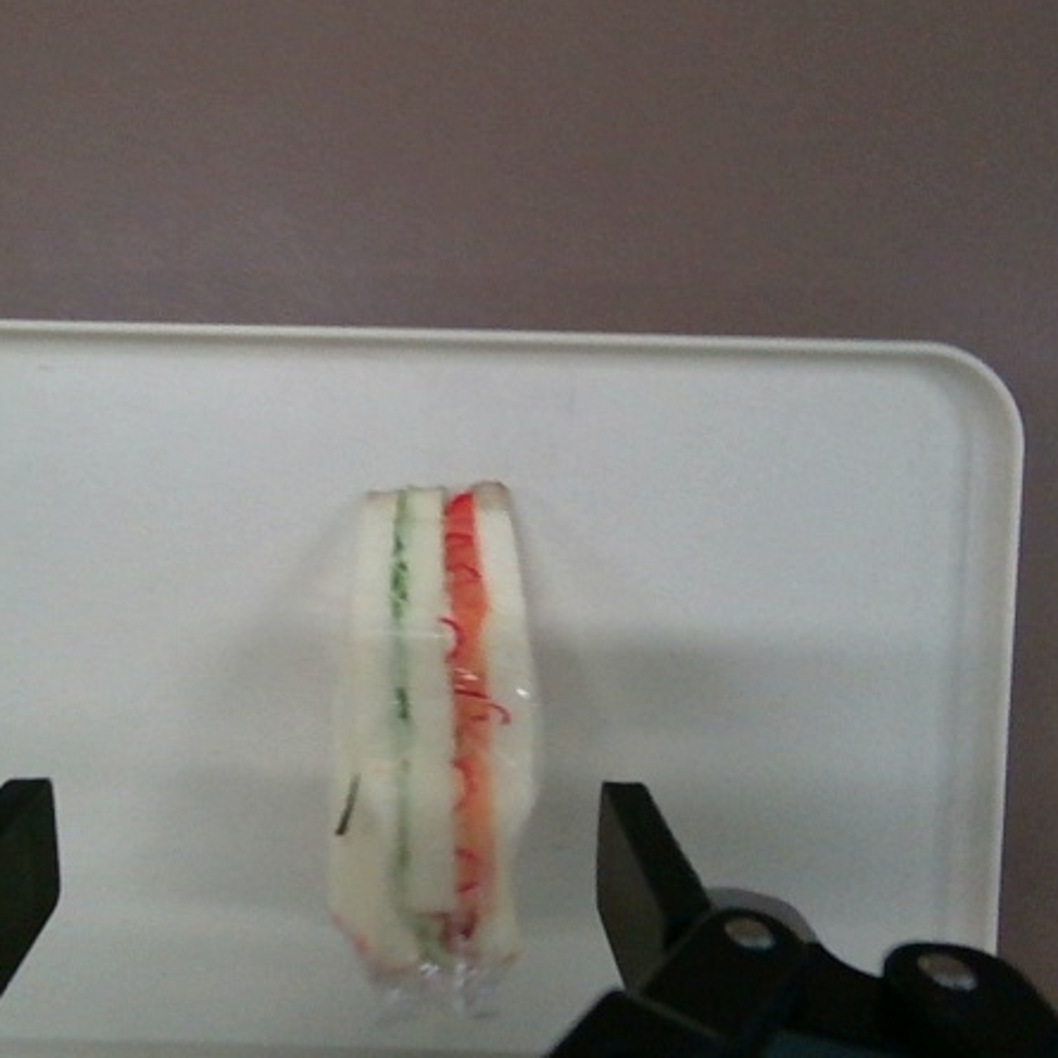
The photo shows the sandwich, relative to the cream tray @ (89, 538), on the right.
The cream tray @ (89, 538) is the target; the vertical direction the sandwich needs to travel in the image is up.
